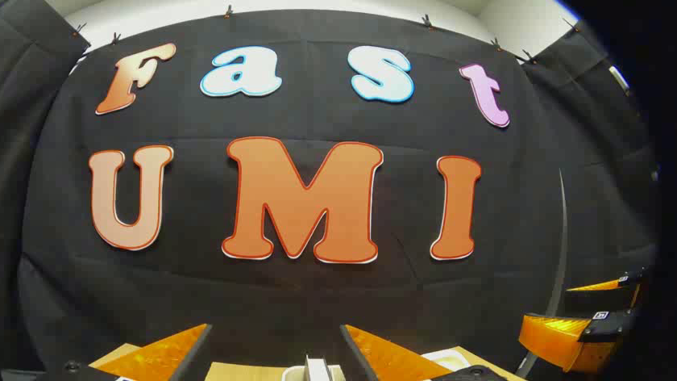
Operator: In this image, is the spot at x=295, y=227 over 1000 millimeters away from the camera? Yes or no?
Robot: No.
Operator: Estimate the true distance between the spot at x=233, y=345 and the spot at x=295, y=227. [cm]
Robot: About 44.3 centimeters.
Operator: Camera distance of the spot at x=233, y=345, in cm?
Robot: I'd say 56.6 centimeters.
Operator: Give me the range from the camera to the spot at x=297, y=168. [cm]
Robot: About 63.1 centimeters.
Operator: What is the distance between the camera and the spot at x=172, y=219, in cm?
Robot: It's 56.4 centimeters away.
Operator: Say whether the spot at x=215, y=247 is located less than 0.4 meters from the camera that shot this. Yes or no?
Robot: No.
